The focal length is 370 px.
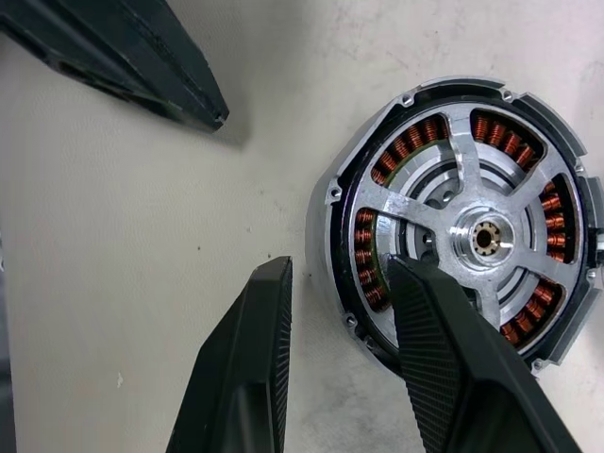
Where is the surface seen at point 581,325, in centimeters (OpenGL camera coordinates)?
(8.4, -2.9, -11.0)

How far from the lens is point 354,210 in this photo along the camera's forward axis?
0.10 m

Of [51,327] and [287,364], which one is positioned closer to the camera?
[287,364]

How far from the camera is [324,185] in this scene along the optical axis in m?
0.11

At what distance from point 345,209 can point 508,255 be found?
49 mm

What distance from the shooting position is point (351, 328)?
99mm

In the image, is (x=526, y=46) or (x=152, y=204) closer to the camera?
(x=152, y=204)

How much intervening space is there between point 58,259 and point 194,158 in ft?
0.16

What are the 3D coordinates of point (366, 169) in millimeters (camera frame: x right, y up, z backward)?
(18, 16, -102)

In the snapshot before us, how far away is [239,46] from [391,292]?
88 mm

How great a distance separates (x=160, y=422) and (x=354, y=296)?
0.07 meters

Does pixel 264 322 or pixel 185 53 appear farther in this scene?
pixel 185 53

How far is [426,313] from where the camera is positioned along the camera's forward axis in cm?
7.3

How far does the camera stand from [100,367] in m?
0.11

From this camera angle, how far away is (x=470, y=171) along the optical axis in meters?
0.11

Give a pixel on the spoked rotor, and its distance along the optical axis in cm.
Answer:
(486,236), 10.7 cm

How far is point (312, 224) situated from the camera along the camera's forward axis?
0.11 meters

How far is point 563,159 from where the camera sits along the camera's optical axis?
0.365 feet
